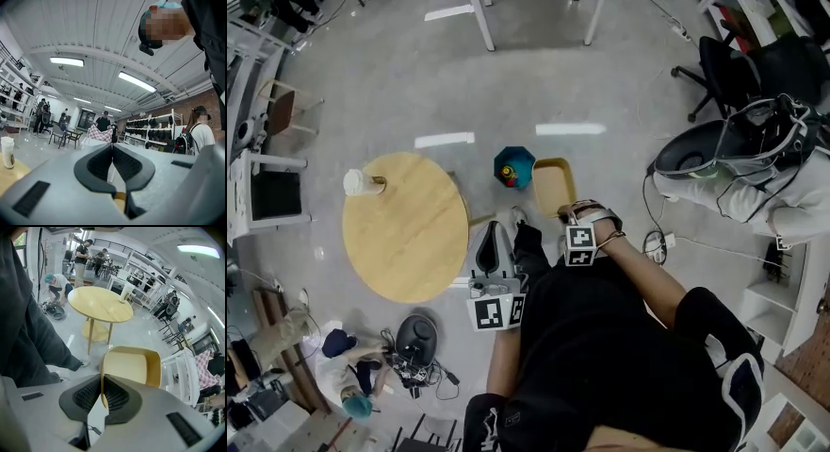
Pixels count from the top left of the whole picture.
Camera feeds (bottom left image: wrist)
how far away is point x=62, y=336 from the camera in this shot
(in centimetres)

91.7cm

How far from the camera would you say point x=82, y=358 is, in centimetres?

89.7cm

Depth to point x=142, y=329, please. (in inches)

74.8in

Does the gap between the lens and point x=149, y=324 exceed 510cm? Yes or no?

no

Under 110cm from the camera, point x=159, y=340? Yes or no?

no

